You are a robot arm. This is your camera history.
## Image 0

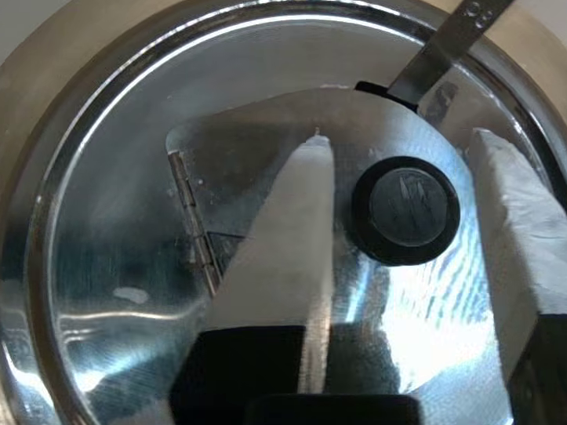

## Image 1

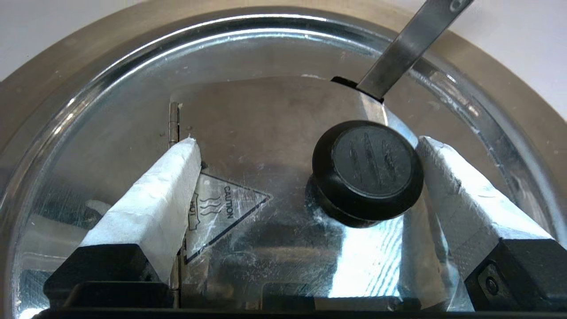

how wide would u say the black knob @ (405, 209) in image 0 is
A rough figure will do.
Approximately 4 cm.
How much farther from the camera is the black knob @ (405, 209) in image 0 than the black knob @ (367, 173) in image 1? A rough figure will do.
9 cm.
